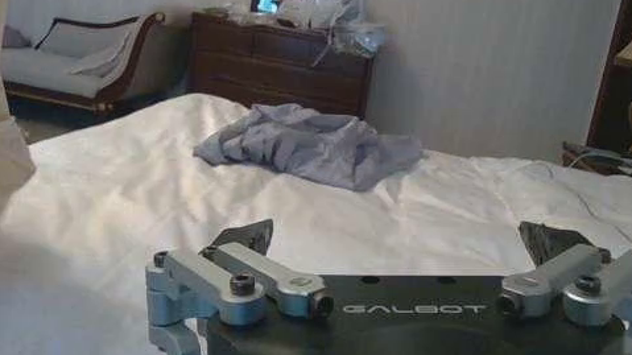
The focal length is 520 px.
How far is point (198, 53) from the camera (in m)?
3.230
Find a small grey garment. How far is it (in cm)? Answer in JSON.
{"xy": [338, 151], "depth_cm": 124.6}
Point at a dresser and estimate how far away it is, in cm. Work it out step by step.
Location: (250, 65)
Edges: (191, 54), (369, 82)
Size in the image = √((369 − 191)² + (82 − 54)²) = 180 px
Physical size ≈ 112.6 cm
Distance = focal length × physical size ÷ size in the image = 520 × 112.6 ÷ 180 = 325.3 cm
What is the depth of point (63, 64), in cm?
324.2
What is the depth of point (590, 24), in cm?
356.1
